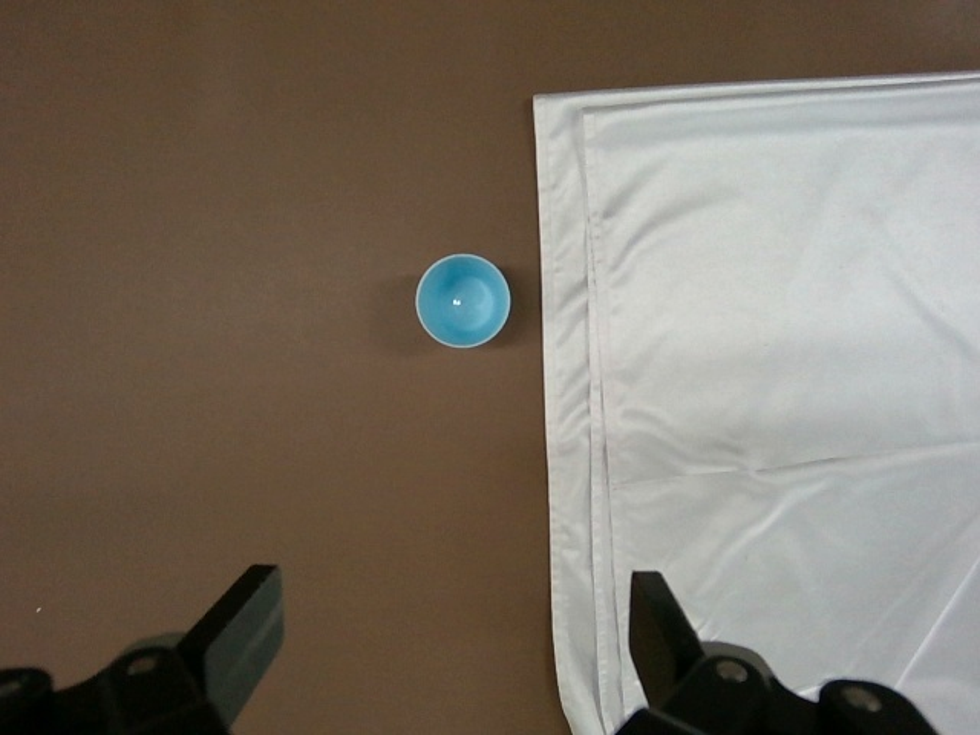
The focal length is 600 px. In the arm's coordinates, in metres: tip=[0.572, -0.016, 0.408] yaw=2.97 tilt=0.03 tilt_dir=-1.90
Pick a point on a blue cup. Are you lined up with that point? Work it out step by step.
Blue cup: at (464, 294)
Spot straight below the gripper: (482, 416)
Offset right in the picture ≈ -0.015 m
Offset up in the picture ≈ 0.116 m
Picture right, in the arm's axes = (cos(yaw), sin(yaw)) = (cos(2.97), sin(2.97)) = (-0.985, 0.171)
Picture up, in the arm's axes = (-sin(yaw), cos(yaw)) = (-0.171, -0.985)
Move = offset right × picture right + offset up × picture up = -0.015 × (-0.985, 0.171) + 0.116 × (-0.171, -0.985) = (-0.005, -0.117) m
New position = tip + move = (0.572, -0.016) + (-0.005, -0.117) = (0.567, -0.133) m
Distance to move = √((-0.005)² + (-0.117)²) = 0.117 m
Lined up (within 0.02 m)? 0.117 ≥ 0.02, so no
